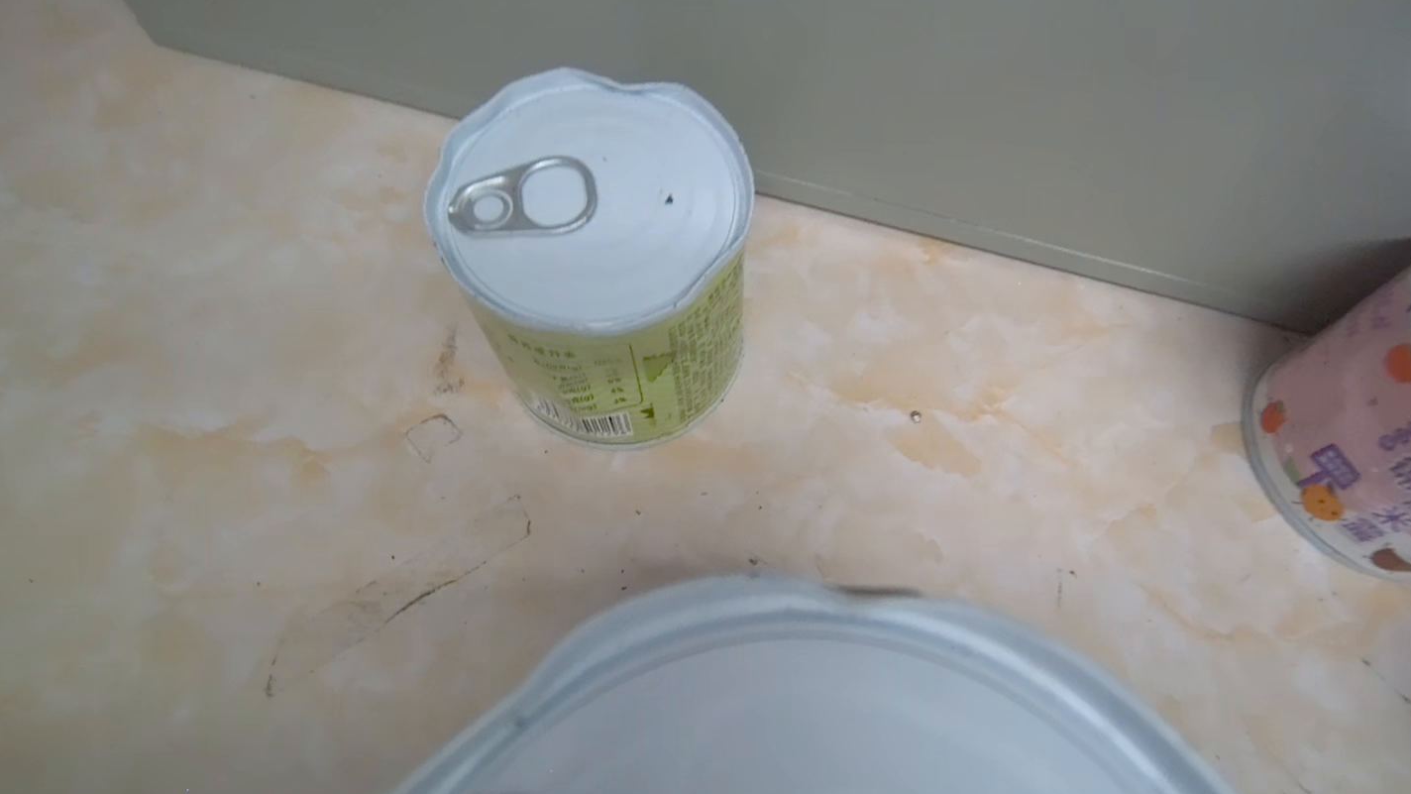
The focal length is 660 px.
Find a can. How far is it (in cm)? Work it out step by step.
Location: (588, 194)
Edges: (437, 247), (741, 269)
Span in pixels = √((741 − 437)² + (269 − 247)²) = 305 px
True span ≈ 6.8 cm
Distance = focal length × true span / span in pixels = 660 × 6.8 / 305 = 14.7 cm
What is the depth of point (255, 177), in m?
0.223
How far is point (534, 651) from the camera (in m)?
0.170
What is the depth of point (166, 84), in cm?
23.7
